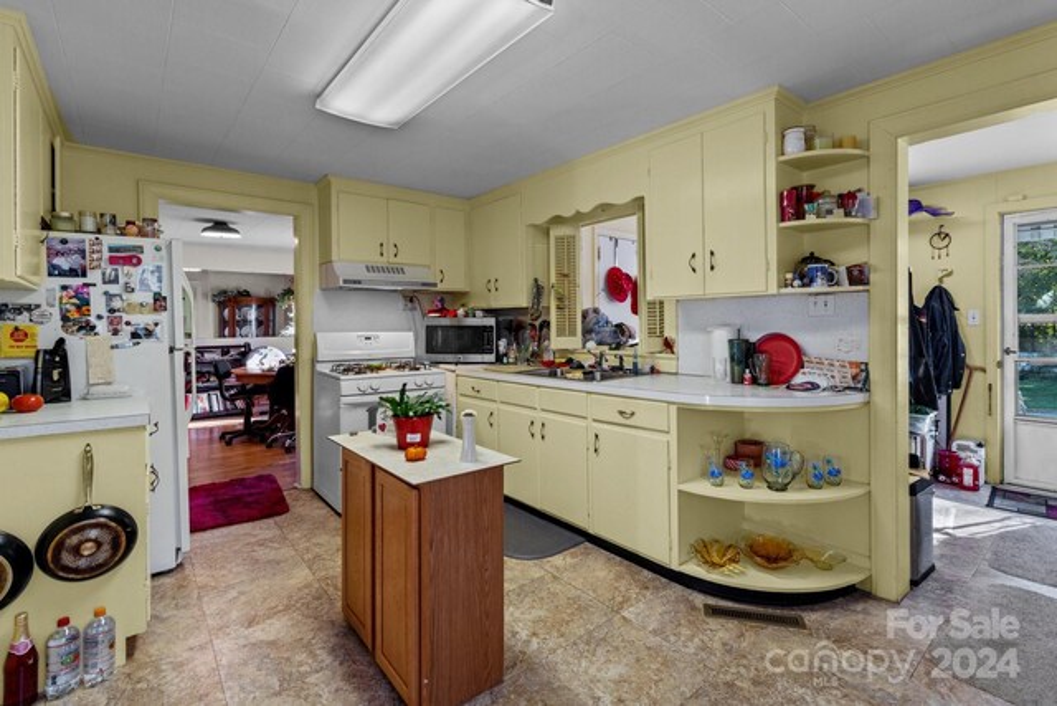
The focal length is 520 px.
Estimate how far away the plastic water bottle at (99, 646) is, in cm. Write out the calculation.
Endpoints: (99, 607), (98, 684)
Real size: about 27.9 cm
Apparent size = sqrt((99 - 98)^2 + (684 - 607)^2) = 77 px
Depth = focal length * real size / apparent size = 520 * 27.9 / 77 = 188.4 cm
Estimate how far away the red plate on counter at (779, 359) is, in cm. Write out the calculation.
Endpoints: (778, 332), (778, 385)
Real size: about 28.3 cm
Apparent size = 385 - 332 = 53 px
Depth = focal length * real size / apparent size = 520 * 28.3 / 53 = 277.7 cm
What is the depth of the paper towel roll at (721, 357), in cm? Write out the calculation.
Endpoints: (723, 325), (723, 380)
Real size: about 31.1 cm
Apparent size = 380 - 325 = 55 px
Depth = focal length * real size / apparent size = 520 * 31.1 / 55 = 294.0 cm
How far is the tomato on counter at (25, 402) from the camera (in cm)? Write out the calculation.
Endpoints: (10, 403), (44, 402)
Real size: about 13.3 cm
Apparent size = sqrt((44 - 10)^2 + (403 - 402)^2) = 34 px
Depth = focal length * real size / apparent size = 520 * 13.3 / 34 = 203.4 cm
